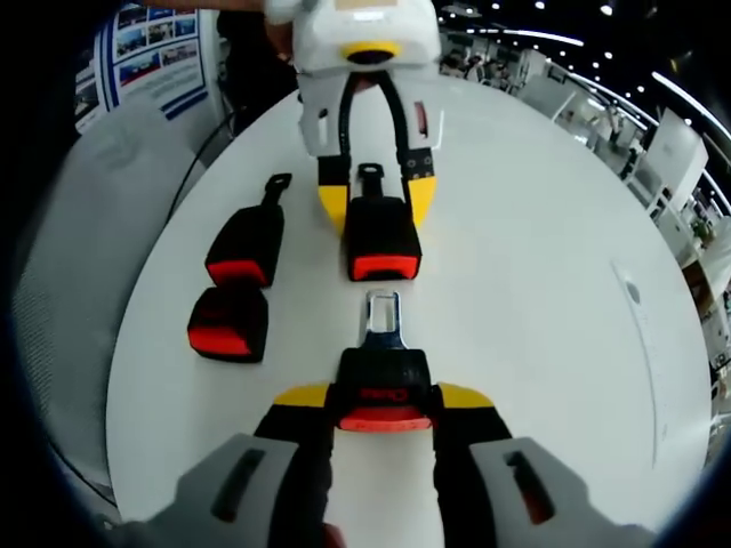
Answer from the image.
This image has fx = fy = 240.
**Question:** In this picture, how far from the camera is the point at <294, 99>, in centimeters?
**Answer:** 50.1 centimeters

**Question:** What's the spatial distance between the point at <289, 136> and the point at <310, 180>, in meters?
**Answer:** 0.165 meters

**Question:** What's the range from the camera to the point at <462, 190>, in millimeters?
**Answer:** 260 millimeters

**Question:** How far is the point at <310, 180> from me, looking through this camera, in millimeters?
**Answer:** 255 millimeters

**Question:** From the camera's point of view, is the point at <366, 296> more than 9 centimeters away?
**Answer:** Yes

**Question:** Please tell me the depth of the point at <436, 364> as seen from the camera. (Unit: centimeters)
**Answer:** 14.7 centimeters

